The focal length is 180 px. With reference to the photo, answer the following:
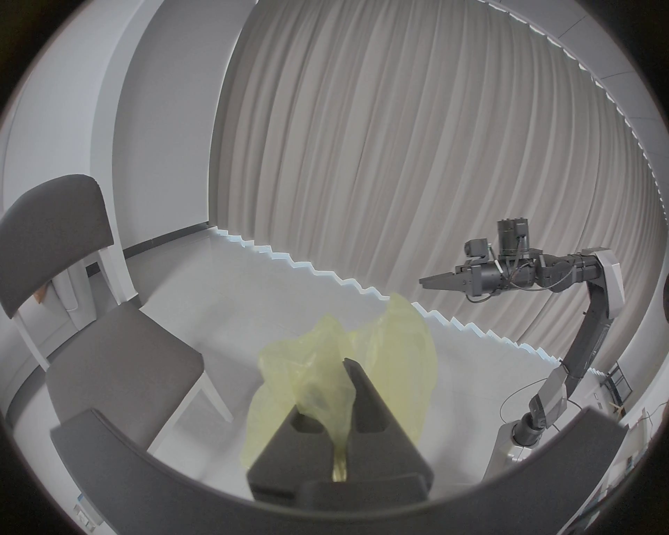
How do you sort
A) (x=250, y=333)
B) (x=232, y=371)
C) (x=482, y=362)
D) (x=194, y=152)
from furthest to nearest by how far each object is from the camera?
(x=194, y=152)
(x=482, y=362)
(x=250, y=333)
(x=232, y=371)

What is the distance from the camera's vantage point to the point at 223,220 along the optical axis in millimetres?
1705

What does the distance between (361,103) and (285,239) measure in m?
1.232

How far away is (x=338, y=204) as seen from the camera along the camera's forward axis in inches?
51.31

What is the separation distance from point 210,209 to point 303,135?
51.46 inches

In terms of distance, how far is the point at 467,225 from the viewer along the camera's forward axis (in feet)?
3.382

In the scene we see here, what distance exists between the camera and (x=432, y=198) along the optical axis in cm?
106.0

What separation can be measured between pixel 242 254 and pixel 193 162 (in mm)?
1075

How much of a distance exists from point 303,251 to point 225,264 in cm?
66.6

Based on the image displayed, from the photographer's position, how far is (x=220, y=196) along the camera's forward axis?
160.4cm

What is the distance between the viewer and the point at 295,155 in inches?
49.61

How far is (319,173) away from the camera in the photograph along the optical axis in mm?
1268

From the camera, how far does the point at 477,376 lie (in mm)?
872

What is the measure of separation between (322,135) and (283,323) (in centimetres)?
130.4

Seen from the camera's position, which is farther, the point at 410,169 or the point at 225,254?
the point at 225,254

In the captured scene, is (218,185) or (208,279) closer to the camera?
(208,279)

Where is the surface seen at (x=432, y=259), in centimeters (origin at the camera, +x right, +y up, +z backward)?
(69.8, 7.0, -119.4)

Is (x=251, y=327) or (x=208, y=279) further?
(x=208, y=279)

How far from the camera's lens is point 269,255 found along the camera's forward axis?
5.420ft

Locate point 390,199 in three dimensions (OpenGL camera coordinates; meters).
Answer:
(0.382, 0.470, -1.150)

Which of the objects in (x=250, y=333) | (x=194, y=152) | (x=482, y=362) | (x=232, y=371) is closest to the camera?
(x=232, y=371)

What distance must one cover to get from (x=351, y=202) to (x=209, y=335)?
1.250 metres

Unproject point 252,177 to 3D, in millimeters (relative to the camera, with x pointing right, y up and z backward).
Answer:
(-720, 809, -1407)
